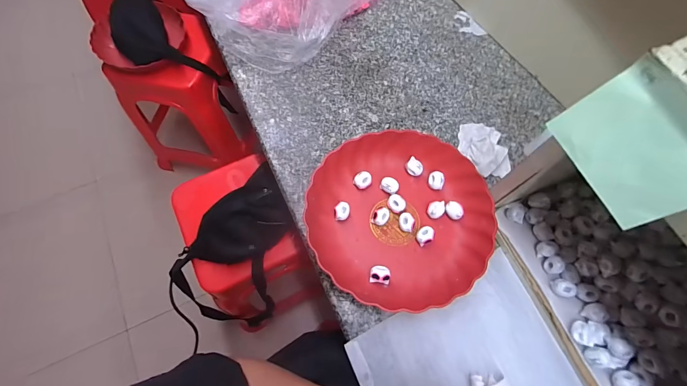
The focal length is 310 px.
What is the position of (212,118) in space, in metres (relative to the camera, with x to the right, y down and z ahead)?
(-0.429, -0.244, 1.022)

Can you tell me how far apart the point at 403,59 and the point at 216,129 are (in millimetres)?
714

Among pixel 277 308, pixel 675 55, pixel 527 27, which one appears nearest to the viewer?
pixel 675 55

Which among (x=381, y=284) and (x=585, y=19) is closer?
(x=381, y=284)

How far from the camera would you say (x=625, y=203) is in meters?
0.23

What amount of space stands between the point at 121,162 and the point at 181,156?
1.032ft

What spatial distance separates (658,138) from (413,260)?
281 millimetres

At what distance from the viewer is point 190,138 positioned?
149.5 cm

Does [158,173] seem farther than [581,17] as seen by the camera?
Yes

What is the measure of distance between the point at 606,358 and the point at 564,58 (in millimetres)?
456

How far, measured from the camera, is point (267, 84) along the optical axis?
547 mm

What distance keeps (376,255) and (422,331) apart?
0.365ft

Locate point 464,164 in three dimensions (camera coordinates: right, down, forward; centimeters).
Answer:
(17.2, -4.0, 44.4)

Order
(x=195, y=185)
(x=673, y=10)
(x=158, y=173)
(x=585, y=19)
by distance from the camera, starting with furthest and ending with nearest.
(x=158, y=173) > (x=195, y=185) > (x=585, y=19) > (x=673, y=10)

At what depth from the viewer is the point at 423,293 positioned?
15.94 inches

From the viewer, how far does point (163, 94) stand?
92.9 cm

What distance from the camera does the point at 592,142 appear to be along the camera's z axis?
241 mm

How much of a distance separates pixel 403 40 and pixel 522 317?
1.673ft

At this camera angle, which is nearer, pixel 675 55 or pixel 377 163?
pixel 675 55

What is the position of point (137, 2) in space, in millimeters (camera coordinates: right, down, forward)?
(-563, -521, 852)

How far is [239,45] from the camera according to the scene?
1.900 ft

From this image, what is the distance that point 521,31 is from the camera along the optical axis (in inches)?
22.80

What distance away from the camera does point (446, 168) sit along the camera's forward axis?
461 mm
